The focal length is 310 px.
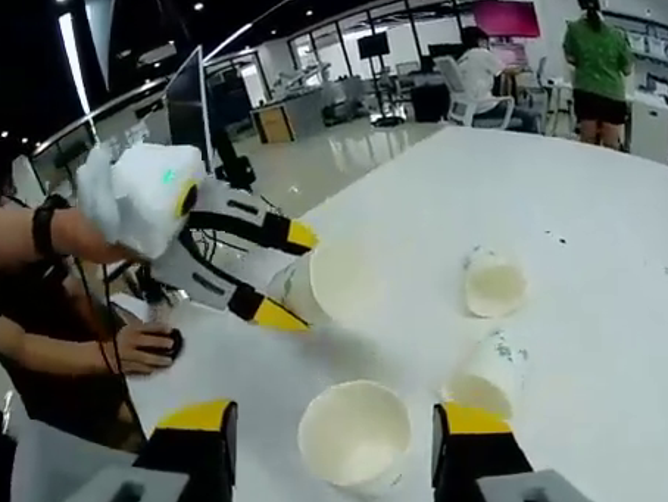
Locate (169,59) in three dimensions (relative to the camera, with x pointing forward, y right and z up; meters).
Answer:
(4.359, -3.029, 3.571)

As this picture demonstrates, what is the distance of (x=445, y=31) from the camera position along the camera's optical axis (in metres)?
3.850

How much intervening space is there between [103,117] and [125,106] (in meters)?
0.487

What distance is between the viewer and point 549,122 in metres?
2.178

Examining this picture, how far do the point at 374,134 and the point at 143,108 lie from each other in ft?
14.687

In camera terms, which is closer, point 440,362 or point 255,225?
point 255,225

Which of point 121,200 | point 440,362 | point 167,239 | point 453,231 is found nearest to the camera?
point 121,200

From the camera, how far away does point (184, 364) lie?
394 millimetres

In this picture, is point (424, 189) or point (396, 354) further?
point (424, 189)

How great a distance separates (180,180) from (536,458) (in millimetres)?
350

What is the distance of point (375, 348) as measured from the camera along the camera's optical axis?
1.130ft

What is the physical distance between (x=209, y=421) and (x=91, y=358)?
518 millimetres

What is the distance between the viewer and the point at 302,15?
479.8 centimetres

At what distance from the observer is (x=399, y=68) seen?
4.157 m

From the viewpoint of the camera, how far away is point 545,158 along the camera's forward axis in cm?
66.3

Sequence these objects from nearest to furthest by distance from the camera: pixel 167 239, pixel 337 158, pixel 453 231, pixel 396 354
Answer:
pixel 167 239 < pixel 396 354 < pixel 453 231 < pixel 337 158

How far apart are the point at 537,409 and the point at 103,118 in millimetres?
6683

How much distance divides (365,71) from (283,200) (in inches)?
144.35

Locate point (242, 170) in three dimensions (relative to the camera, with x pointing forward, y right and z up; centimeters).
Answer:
(64.2, -20.1, 17.8)

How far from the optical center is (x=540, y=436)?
0.648 feet

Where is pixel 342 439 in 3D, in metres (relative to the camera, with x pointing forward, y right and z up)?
(0.180, 0.006, -0.126)

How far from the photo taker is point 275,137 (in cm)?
472.5

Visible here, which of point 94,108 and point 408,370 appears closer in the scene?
point 408,370
